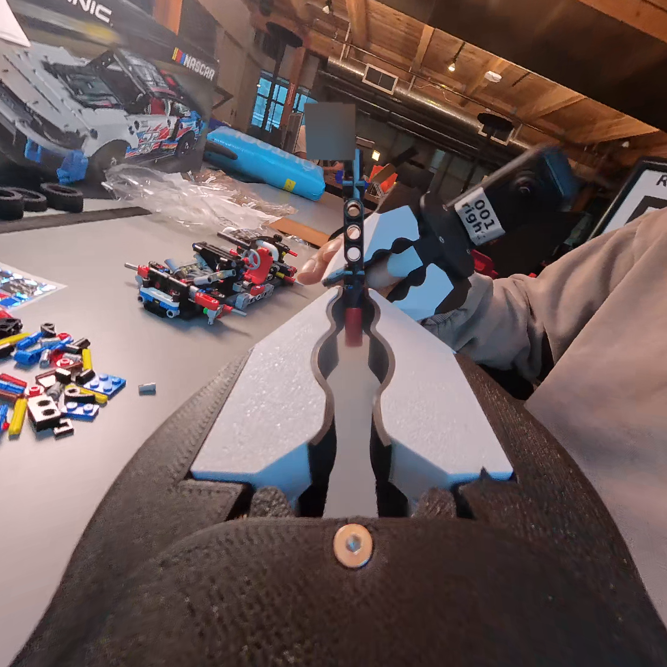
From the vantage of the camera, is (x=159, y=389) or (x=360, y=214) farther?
(x=159, y=389)

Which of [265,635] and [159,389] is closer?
[265,635]

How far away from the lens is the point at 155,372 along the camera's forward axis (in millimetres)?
250

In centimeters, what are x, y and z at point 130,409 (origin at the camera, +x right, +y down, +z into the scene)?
(-12.5, 4.7, 21.5)

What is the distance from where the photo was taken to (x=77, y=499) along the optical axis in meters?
0.165

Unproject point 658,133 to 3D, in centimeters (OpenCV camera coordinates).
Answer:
(476.6, -293.1, 433.9)

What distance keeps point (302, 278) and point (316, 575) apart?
0.206 meters

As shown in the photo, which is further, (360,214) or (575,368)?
(575,368)

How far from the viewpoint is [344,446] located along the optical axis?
246mm

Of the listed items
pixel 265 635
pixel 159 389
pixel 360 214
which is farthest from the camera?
pixel 159 389

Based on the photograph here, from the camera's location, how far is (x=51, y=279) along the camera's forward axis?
0.307m

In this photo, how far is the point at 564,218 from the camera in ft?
3.531

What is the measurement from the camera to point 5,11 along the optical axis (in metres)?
0.313

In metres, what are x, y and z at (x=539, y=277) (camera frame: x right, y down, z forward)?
(0.271, -0.074, 0.405)

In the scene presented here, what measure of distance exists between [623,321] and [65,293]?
0.490 m

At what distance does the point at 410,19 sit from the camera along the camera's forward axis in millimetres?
4629

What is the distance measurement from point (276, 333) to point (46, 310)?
0.264m

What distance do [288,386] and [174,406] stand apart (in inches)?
6.88

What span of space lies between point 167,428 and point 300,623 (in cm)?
4.8

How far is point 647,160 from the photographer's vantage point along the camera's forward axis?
0.586 meters

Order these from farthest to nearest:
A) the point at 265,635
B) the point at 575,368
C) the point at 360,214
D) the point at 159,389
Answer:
the point at 575,368 → the point at 159,389 → the point at 360,214 → the point at 265,635

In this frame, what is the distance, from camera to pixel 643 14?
2627mm
